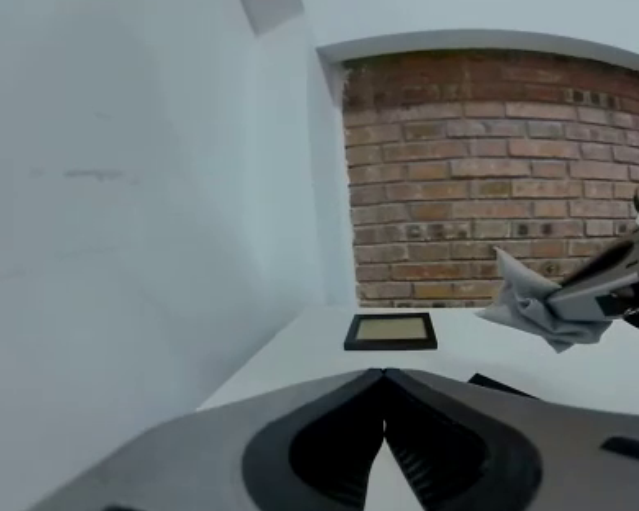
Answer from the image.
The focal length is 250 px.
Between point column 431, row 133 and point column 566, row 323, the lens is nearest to point column 566, row 323.
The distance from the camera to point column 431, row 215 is 64.1 centimetres.
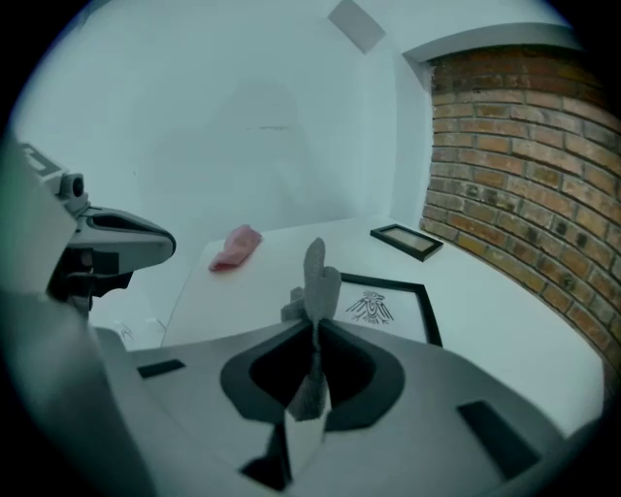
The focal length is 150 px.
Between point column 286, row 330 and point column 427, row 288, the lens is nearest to point column 286, row 330.
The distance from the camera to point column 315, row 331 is 9.8 centimetres.
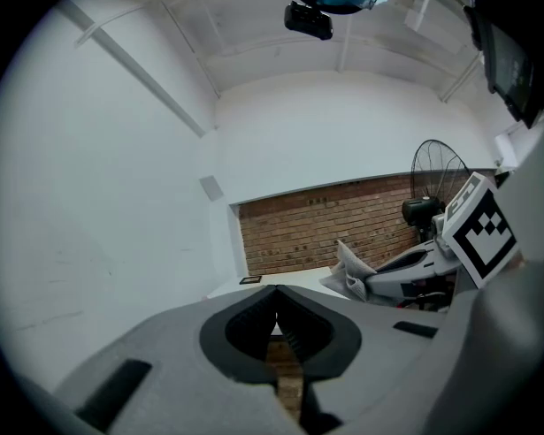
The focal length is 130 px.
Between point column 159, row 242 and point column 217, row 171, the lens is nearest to point column 159, row 242.
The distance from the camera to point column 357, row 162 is 102.7 centimetres.
